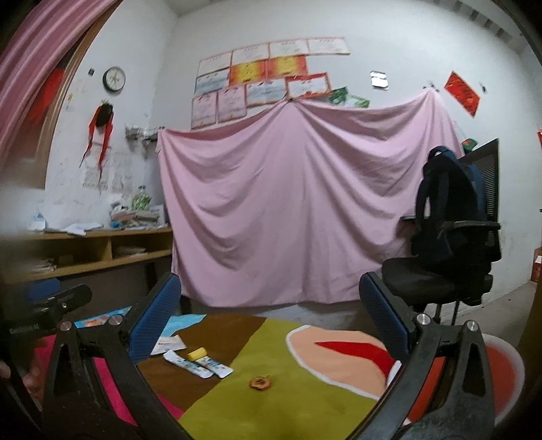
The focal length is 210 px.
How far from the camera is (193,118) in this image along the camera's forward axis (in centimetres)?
125.2

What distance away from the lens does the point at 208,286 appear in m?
1.094

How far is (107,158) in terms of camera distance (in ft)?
3.219

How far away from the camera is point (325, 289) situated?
1006 mm

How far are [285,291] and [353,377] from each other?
0.908 meters

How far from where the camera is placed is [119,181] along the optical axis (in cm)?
108.8

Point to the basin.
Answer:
(505, 375)

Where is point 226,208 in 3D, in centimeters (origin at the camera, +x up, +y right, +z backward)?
(3.9, -22.1, -111.3)

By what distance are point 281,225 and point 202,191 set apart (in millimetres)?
484

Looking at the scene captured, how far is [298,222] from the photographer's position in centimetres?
106.8

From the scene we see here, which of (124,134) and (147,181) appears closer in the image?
(124,134)

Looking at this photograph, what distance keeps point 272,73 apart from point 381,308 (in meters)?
1.437

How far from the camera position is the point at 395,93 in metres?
0.956

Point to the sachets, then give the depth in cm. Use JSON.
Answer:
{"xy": [196, 368], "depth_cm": 22.7}

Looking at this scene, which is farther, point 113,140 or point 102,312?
point 113,140

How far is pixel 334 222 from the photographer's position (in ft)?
3.360

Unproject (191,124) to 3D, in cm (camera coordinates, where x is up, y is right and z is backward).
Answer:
(62.0, -51.4, -125.1)

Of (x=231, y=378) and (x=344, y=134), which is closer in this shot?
(x=231, y=378)

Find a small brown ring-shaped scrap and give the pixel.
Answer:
(260,383)

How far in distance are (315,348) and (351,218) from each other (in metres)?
0.821
